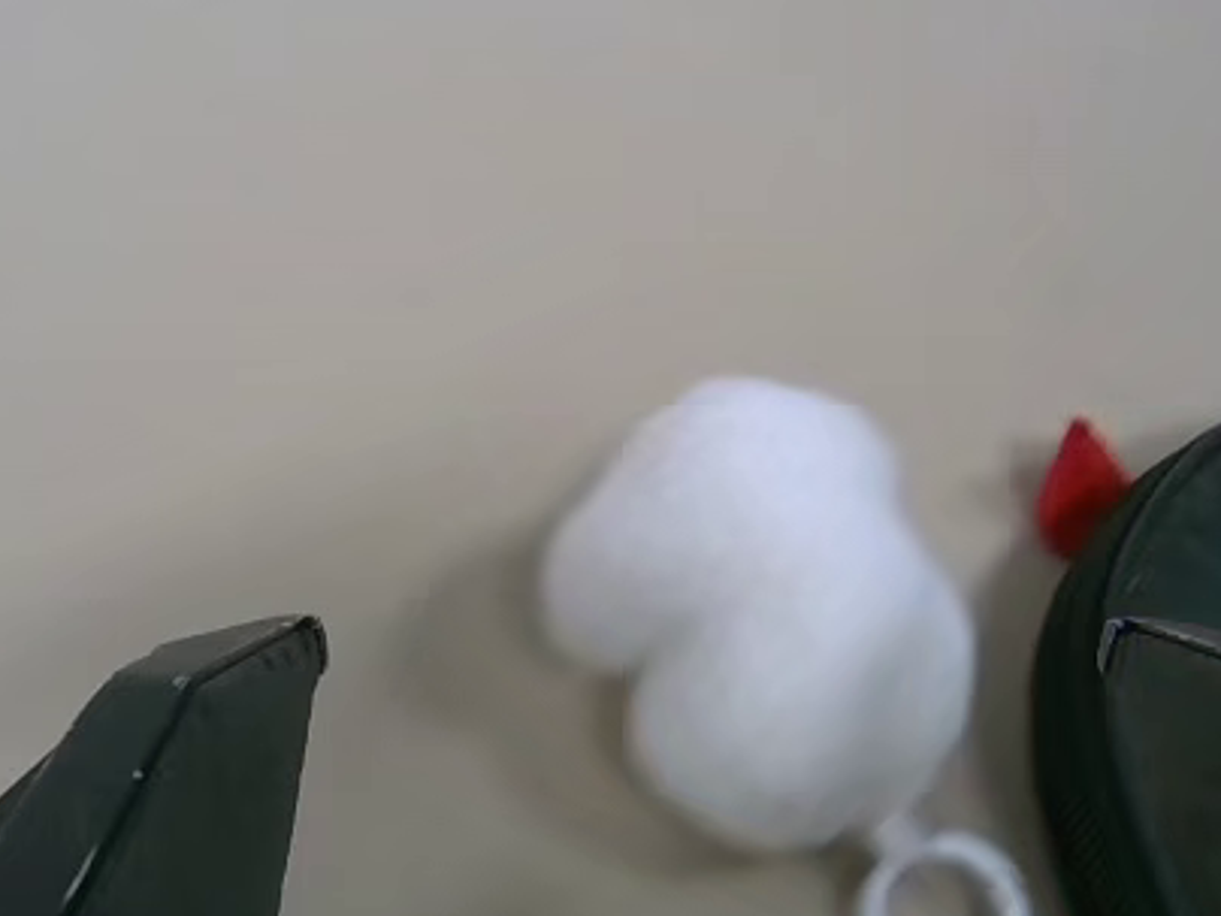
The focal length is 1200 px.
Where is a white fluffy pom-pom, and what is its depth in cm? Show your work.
Position in the image: (769, 609)
Edges: (642, 424), (893, 806)
Span in pixels = sqrt((893 - 642)^2 + (806 - 424)^2) = 457 px
Physical span: about 6.3 cm
Distance from the camera = focal length * physical span / span in pixels = 1200 * 6.3 / 457 = 16.5 cm
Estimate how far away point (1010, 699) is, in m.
0.187
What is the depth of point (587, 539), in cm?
16.6
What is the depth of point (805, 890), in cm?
16.2
